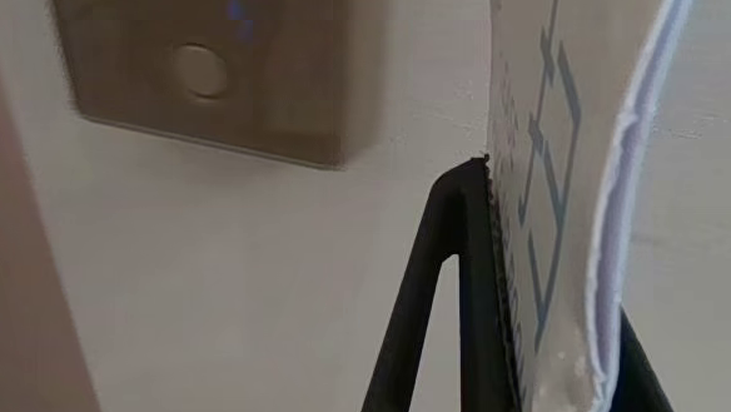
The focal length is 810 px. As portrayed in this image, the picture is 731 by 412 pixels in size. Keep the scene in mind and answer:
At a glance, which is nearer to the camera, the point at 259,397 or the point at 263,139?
the point at 263,139

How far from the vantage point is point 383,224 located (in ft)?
0.775

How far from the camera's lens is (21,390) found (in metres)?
0.643

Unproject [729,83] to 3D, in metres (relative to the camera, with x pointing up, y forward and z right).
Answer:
(0.028, 0.179, 0.082)

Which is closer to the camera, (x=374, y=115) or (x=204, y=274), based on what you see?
(x=374, y=115)

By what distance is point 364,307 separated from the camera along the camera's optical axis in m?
0.258

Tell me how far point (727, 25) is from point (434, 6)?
65 millimetres

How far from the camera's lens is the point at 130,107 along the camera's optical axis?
8.24 inches

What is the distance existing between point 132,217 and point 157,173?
2.4 cm

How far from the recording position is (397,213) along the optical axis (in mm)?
232

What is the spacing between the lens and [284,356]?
0.943ft

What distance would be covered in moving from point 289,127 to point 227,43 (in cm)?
2.5

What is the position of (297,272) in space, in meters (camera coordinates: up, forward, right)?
(-0.021, 0.258, -0.022)

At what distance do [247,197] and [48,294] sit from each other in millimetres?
348

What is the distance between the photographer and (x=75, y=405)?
62.7cm

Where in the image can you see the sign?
(582, 94)

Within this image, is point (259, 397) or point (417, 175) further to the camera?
point (259, 397)

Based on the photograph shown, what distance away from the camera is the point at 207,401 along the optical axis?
0.321 metres
